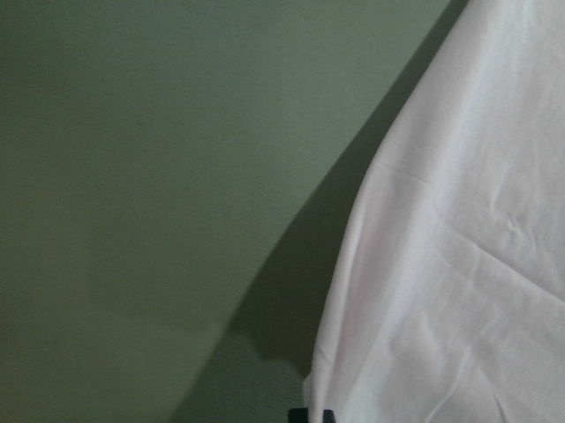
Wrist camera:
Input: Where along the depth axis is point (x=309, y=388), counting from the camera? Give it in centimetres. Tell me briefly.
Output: The estimated depth of point (x=309, y=388) from the camera is 16.8 centimetres.
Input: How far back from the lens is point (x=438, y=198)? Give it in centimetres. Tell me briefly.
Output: Looking through the camera, point (x=438, y=198) is about 21.5 centimetres away.
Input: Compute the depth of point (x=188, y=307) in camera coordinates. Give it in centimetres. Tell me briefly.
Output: Along the camera's viewing axis, point (x=188, y=307) is 19.9 centimetres out.
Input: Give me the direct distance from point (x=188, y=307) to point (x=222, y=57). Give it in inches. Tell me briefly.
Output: The straight-line distance between point (x=188, y=307) and point (x=222, y=57) is 5.0 inches.
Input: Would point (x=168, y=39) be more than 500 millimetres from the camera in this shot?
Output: No.
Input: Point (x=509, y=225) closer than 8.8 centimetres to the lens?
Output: No.
